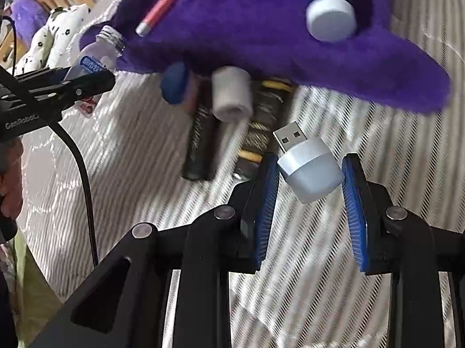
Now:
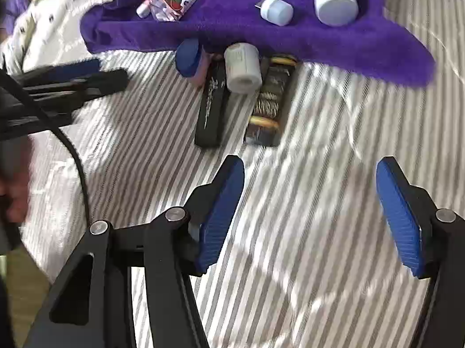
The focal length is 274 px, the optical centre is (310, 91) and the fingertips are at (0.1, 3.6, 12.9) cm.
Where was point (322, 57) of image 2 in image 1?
[317, 79]
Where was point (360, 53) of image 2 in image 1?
[359, 74]
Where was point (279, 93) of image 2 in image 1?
[269, 124]
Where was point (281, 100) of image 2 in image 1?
[272, 130]
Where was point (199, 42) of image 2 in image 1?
[186, 67]
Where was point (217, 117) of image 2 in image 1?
[206, 149]
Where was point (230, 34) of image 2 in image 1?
[221, 54]
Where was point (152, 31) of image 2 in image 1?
[147, 51]
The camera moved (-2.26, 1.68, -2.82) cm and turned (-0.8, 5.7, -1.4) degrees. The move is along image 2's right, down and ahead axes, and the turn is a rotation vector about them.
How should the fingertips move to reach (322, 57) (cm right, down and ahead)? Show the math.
In image 1: (317, 79)
Lens distortion: small
Corrected for the turn = (317, 79) rotated by (0.8, -5.7, 1.4) degrees = (290, 75)
Disparity in x = 290 - 322 = -32 px
Pixels from centre = 290 - 310 = -20 px
Depth = (focal length × move right - pixels from centre × move ahead) / disparity = (274 × (-2.26) - (-20) × (-2.82)) / (-32) = (-619.24 - 56.4) / (-32) = -675.64 / (-32) = 21.1 cm
Right of the camera = (x - centre x) × depth / focal length = (322 - 310) × 21.1 / 274 = 0.9 cm
Down from the camera = (y - centre y) × depth / focal length = (57 - 91) × 21.1 / 274 = -2.6 cm
Offset = (right, down, depth) - fingertips = (0.9, -2.6, 21.1) - (0.1, 3.6, 12.9) = (0.8, -6.2, 8.2) cm
Is that point where the fingertips would close? no
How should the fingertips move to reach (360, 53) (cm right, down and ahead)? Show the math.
In image 1: (359, 74)
Lens distortion: small
Corrected for the turn = (359, 74) rotated by (0.8, -5.7, 1.4) degrees = (332, 71)
Disparity in x = 332 - 360 = -28 px
Pixels from centre = 332 - 310 = 22 px
Depth = (focal length × move right - pixels from centre × move ahead) / disparity = (274 × (-2.26) - 22 × (-2.82)) / (-28) = (-619.24 - (-62.04)) / (-28) = -557.2 / (-28) = 19.9 cm
Right of the camera = (x - centre x) × depth / focal length = (360 - 310) × 19.9 / 274 = 3.6 cm
Down from the camera = (y - centre y) × depth / focal length = (53 - 91) × 19.9 / 274 = -2.8 cm
Offset = (right, down, depth) - fingertips = (3.6, -2.8, 19.9) - (0.1, 3.6, 12.9) = (3.5, -6.4, 7.0) cm
Is that point where the fingertips would close? no
